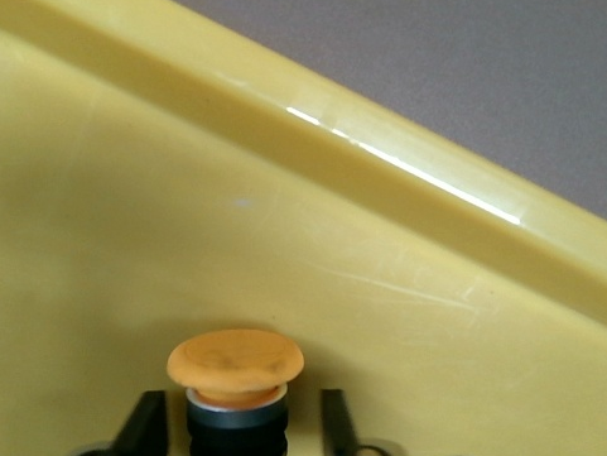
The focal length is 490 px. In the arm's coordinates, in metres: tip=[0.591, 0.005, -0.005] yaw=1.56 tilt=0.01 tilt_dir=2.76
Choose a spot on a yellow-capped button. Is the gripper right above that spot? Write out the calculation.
Yellow-capped button: pixel (236, 378)
Spot straight below the gripper: (243, 418)
Gap right in the image ≈ 0.001 m
Gap up in the image ≈ 0.028 m
Image right, in the arm's axes = (cos(yaw), sin(yaw)) = (cos(1.56), sin(1.56)) = (0.011, 1.000)
Image up, in the arm's axes = (-sin(yaw), cos(yaw)) = (-1.000, 0.011)
Move = gap right * image right + gap up * image up = 0.001 * (0.011, 1.000) + 0.028 * (-1.000, 0.011) = (-0.028, 0.001) m
Goal = tip + move = (0.591, 0.005) + (-0.028, 0.001) = (0.563, 0.006) m
Length of the move = sqrt((-0.028)^2 + 0.001^2) = 0.028 m
Lined up (within 0.02 m)? 0.028 >= 0.02, so no
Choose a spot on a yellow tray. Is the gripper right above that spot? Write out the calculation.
Yellow tray: pixel (285, 226)
Spot straight below the gripper: (243, 418)
Gap right in the image ≈ 0.015 m
Gap up in the image ≈ 0.065 m
Image right, in the arm's axes = (cos(yaw), sin(yaw)) = (cos(1.56), sin(1.56)) = (0.011, 1.000)
Image up, in the arm's axes = (-sin(yaw), cos(yaw)) = (-1.000, 0.011)
Move = gap right * image right + gap up * image up = 0.015 * (0.011, 1.000) + 0.065 * (-1.000, 0.011) = (-0.065, 0.016) m
Goal = tip + move = (0.591, 0.005) + (-0.065, 0.016) = (0.526, 0.021) m
Length of the move = sqrt((-0.065)^2 + 0.016^2) = 0.067 m
Lined up (within 0.02 m)? 0.067 >= 0.02, so no
